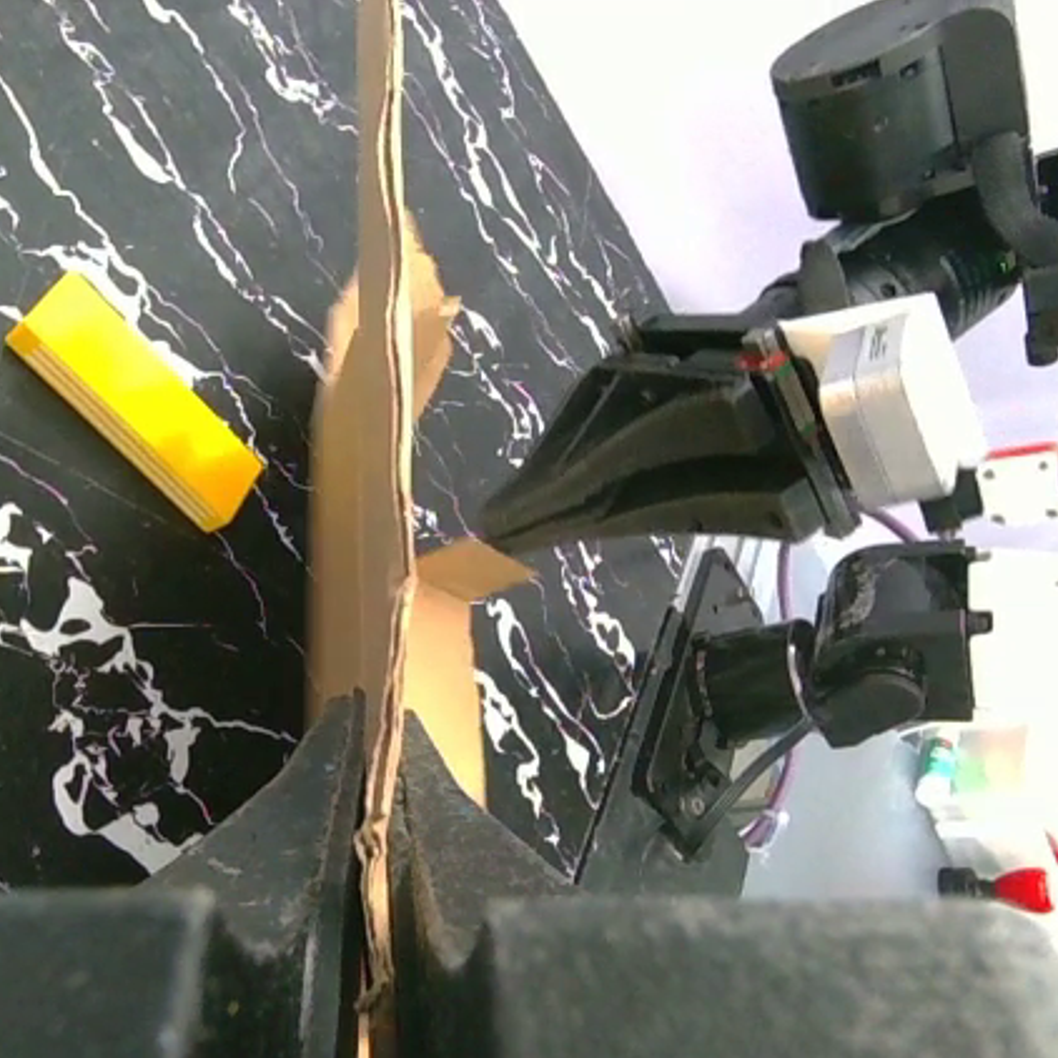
The little yellow block seen at [71, 339] length (centimetres)? Roughly is fine. Number only.
=> 9
Depth to the little yellow block seen at [71, 339], please. In centimetres, please. Roughly is fine. Number only.
=> 29
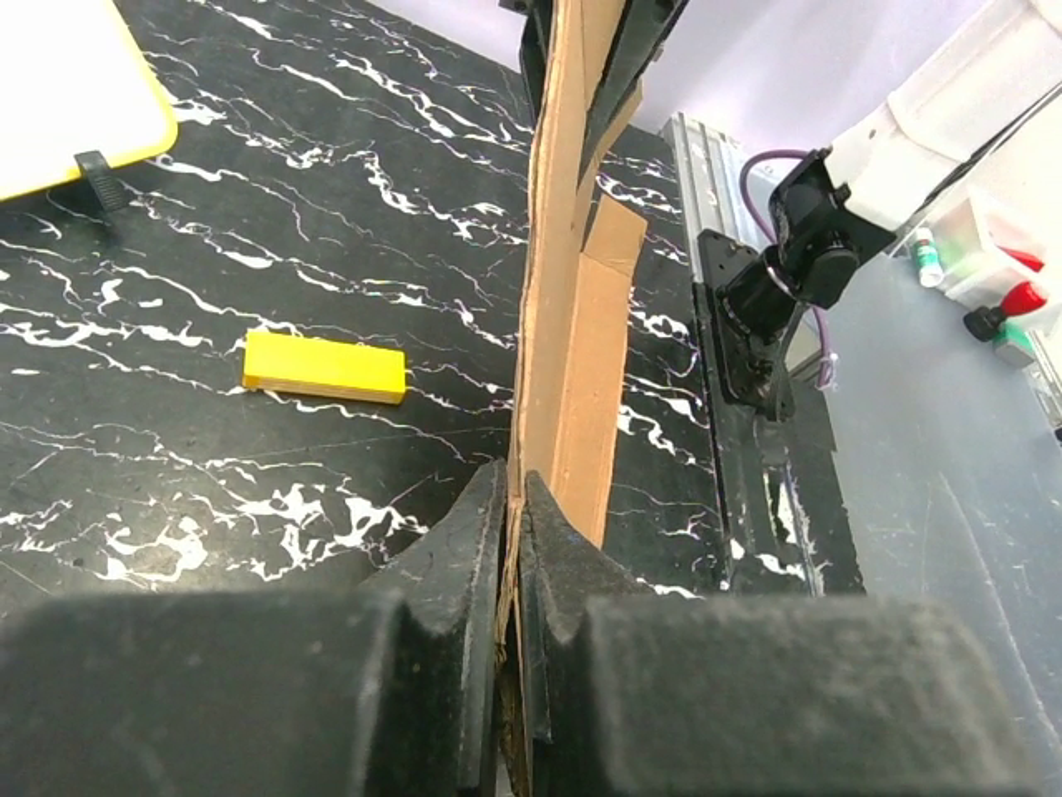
Depth to the little yellow block seen at [311, 366], please. In centimetres, please. Roughly is fine. Number only.
=> 36
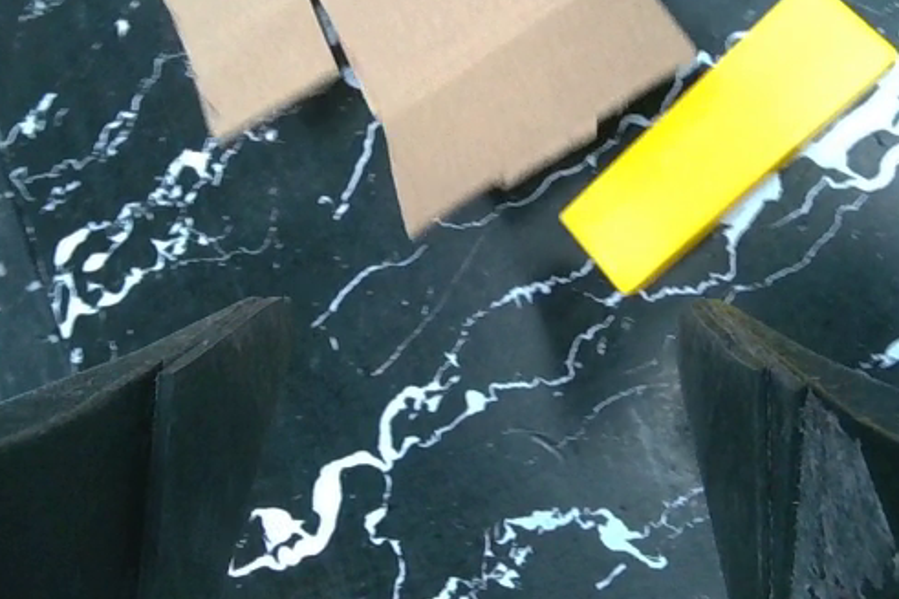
Depth to the little yellow block seen at [810, 59], please. In centimetres, please. Roughly is fine. Number only.
=> 17
